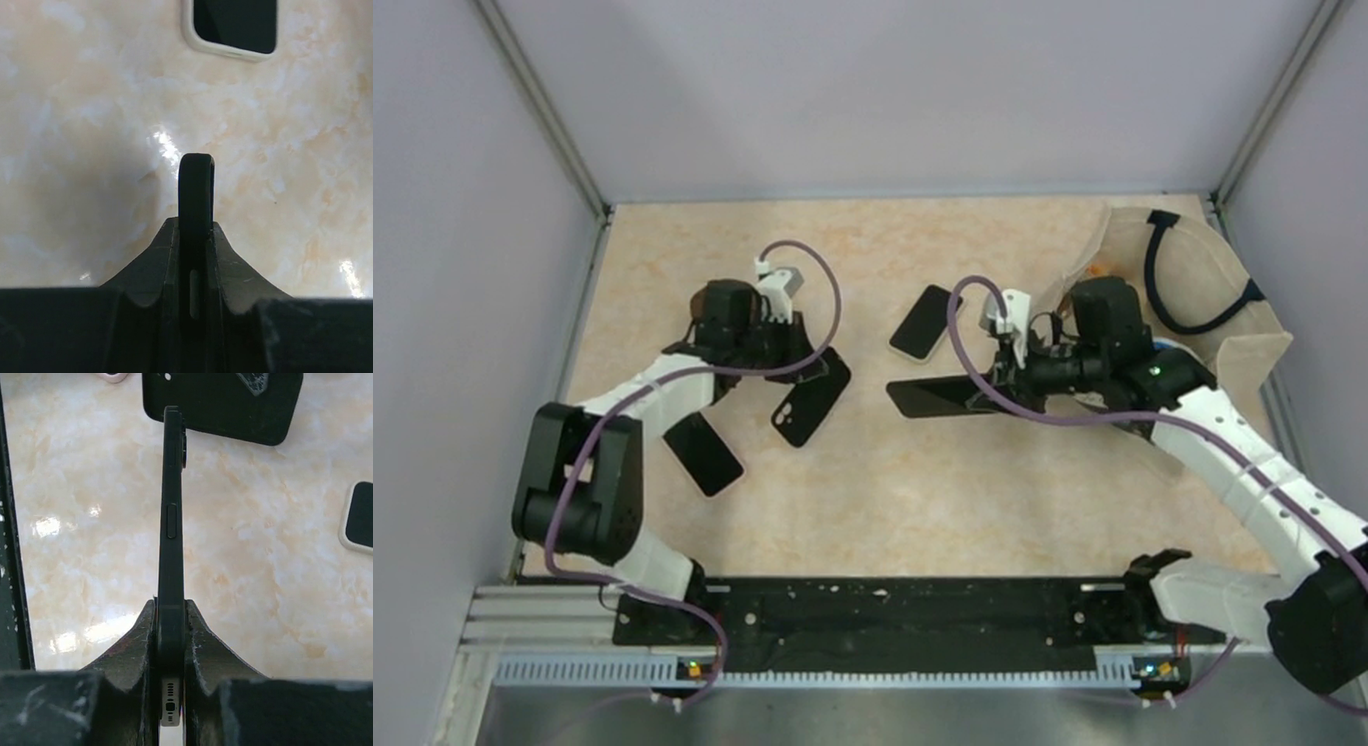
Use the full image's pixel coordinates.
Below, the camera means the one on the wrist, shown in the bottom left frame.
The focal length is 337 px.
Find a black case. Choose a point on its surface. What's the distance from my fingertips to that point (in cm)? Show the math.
Where the fingertips would meet: pixel (174, 608), depth ≈ 14.9 cm
Black case: pixel (227, 407), depth ≈ 33.8 cm
Forward = object depth - fingertip depth = 33.8 - 14.9 = 18.9 cm
Right of the fingertips ≈ 4.9 cm
Down from the fingertips ≈ -17.6 cm
Distance = √(forward² + right² + down²) = √(18.9² + 4.9² + (-17.6)²) = 26.3 cm
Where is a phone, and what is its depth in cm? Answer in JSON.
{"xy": [172, 513], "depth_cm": 11.8}
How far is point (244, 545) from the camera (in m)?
0.354
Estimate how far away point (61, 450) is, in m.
0.403
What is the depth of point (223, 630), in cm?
33.6
